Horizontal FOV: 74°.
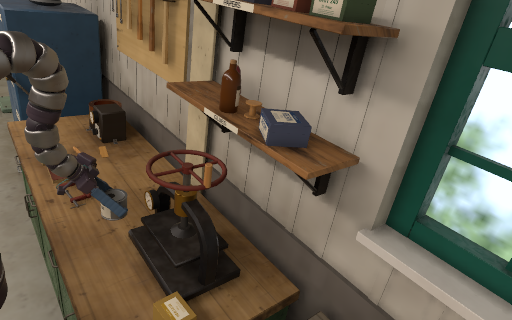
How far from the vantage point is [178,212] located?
1.23 meters

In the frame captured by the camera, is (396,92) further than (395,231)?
No

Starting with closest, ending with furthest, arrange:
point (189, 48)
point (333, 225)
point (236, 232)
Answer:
point (333, 225) < point (236, 232) < point (189, 48)

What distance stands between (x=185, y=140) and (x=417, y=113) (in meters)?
1.32

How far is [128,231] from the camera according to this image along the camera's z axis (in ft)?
4.76

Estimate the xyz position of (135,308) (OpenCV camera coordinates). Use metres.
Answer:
(-0.396, 0.488, 1.127)

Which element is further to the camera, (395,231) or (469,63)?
(395,231)

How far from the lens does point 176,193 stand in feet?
3.96

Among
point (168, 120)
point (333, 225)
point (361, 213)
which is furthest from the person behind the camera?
point (168, 120)

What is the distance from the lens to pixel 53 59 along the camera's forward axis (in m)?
0.95

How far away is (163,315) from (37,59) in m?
0.78

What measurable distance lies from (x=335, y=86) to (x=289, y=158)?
31.8 cm

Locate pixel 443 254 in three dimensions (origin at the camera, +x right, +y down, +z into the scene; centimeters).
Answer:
(53.6, 27.0, 98.1)

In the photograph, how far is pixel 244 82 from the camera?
1.42 metres

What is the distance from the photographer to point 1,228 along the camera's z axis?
252.9cm

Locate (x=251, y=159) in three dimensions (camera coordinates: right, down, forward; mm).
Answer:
(-19, -2, 1480)

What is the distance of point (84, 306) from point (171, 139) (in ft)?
3.61

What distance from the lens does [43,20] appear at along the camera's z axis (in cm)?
231.7

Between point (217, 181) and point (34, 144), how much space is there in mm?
569

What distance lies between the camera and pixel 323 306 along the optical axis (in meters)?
1.26

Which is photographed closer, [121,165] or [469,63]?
[469,63]

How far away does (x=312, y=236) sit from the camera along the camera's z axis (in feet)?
4.17

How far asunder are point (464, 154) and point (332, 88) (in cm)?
41.3
